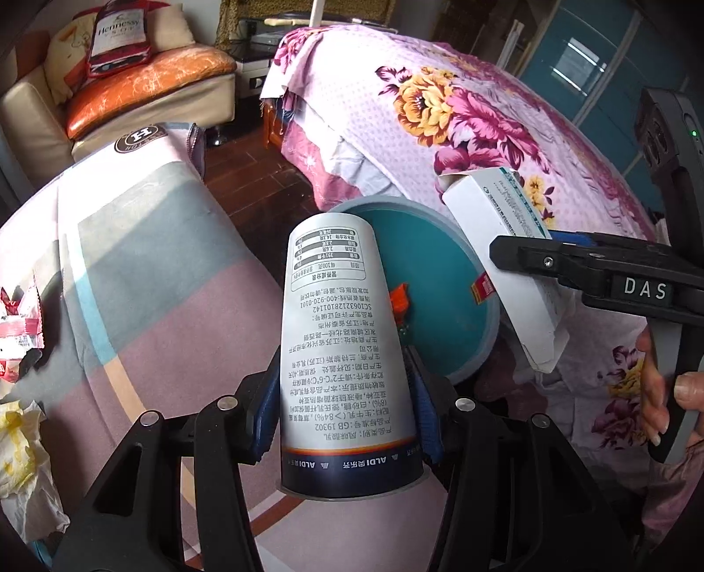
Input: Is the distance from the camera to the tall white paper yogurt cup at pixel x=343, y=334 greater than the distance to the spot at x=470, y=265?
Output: No
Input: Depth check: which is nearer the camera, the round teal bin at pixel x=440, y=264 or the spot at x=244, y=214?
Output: The round teal bin at pixel x=440, y=264
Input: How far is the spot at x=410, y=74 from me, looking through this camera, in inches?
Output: Approximately 12.7 inches
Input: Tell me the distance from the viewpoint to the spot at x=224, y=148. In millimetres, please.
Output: Approximately 958 millimetres
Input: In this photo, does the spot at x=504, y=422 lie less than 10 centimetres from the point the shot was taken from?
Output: Yes
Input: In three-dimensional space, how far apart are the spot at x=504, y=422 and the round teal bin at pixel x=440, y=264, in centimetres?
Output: Approximately 32.6 centimetres
